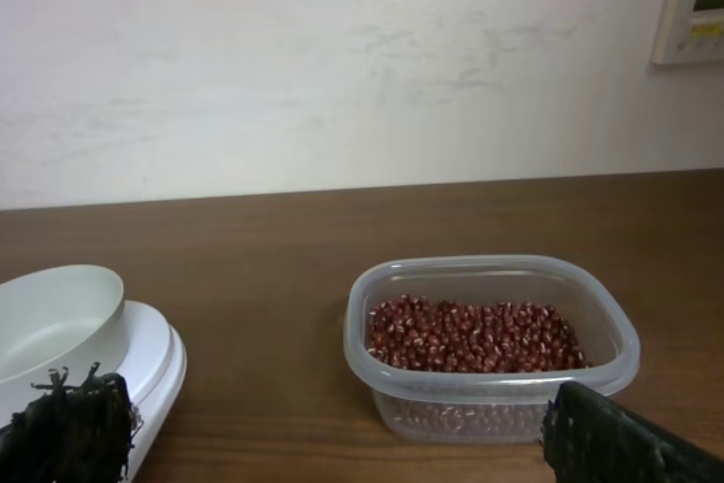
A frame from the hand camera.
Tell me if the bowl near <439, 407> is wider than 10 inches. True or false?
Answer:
False
